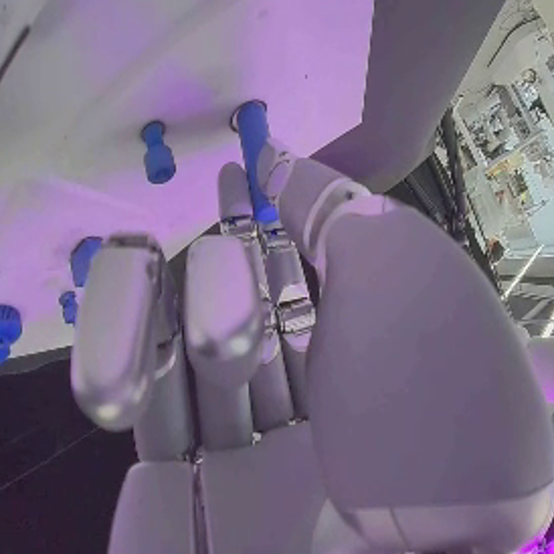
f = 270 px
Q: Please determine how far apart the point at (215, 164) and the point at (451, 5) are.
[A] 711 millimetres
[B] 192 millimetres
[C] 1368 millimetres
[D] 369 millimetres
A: B
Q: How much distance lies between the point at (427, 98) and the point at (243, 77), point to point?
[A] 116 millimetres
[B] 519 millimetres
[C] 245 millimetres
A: C
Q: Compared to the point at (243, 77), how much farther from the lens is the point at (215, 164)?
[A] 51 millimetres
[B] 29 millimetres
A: A
